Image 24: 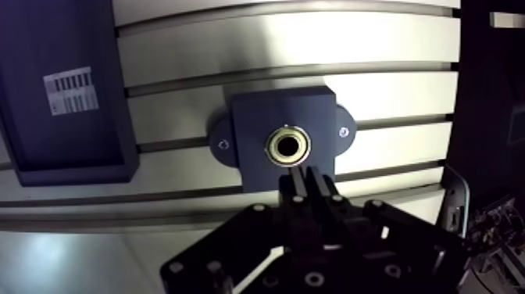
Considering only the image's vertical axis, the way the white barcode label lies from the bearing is up.
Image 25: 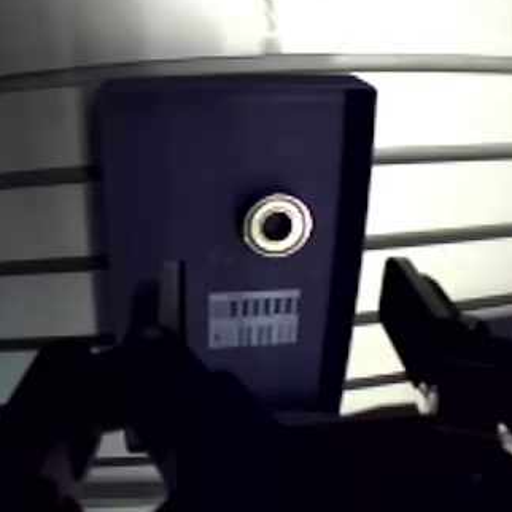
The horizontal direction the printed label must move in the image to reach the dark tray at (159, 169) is left.
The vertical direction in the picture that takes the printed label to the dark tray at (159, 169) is up.
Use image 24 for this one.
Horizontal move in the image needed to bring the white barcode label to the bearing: right.
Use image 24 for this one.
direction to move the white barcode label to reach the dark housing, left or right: right
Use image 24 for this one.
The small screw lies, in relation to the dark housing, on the left side of it in the image.
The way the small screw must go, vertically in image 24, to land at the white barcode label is up.
